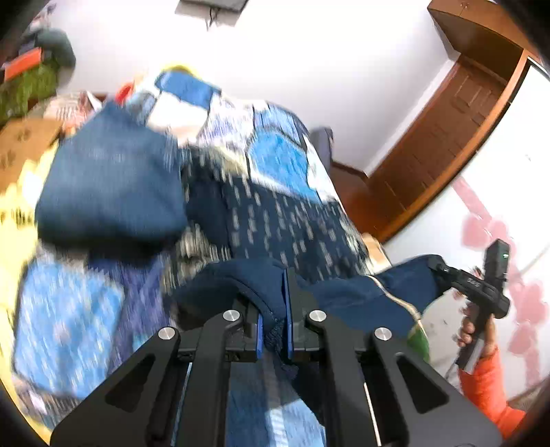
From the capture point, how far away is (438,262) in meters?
0.27

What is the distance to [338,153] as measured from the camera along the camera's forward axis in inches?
77.31

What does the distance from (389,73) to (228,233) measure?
194.3 cm

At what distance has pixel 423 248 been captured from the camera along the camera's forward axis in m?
1.07

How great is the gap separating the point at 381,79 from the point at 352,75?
311mm

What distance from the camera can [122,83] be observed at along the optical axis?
886 millimetres

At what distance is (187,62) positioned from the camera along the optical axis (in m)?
0.96

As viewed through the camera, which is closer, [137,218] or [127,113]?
[137,218]

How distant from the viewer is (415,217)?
1.14 m

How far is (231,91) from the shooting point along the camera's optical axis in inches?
48.93

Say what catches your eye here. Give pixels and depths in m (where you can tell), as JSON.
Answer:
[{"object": "blue patchwork quilt", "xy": [282, 158], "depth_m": 0.619}, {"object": "folded blue garment", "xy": [110, 185], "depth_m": 0.211}, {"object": "navy sweater", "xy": [343, 299]}]

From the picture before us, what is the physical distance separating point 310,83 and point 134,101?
1.33 metres

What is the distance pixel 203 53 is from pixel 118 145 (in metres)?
1.17

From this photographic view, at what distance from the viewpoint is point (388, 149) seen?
194.0cm

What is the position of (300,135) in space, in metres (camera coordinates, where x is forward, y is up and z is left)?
(0.753, 0.328, -0.096)

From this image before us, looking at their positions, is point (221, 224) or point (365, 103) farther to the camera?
point (365, 103)

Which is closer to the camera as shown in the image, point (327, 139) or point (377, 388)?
point (377, 388)

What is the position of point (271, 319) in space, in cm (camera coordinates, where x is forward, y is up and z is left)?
(8.5, -4.2, 0.2)
